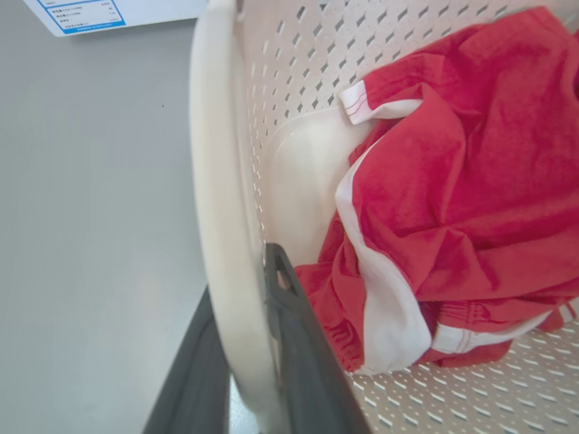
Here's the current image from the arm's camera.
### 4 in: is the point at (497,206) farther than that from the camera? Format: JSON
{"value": true}

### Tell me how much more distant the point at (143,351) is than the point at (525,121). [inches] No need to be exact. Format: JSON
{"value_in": 2}

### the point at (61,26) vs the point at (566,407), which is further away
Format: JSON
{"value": "point at (61,26)"}

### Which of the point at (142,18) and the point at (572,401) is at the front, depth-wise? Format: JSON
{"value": "point at (572,401)"}

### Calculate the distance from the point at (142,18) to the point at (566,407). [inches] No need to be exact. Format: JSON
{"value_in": 15}

